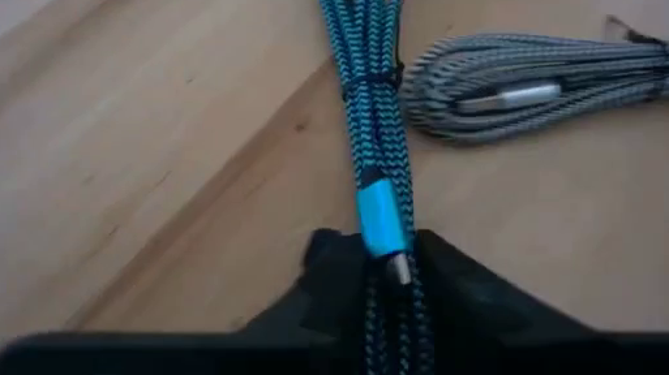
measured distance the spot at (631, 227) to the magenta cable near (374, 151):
Magenta cable not visible.
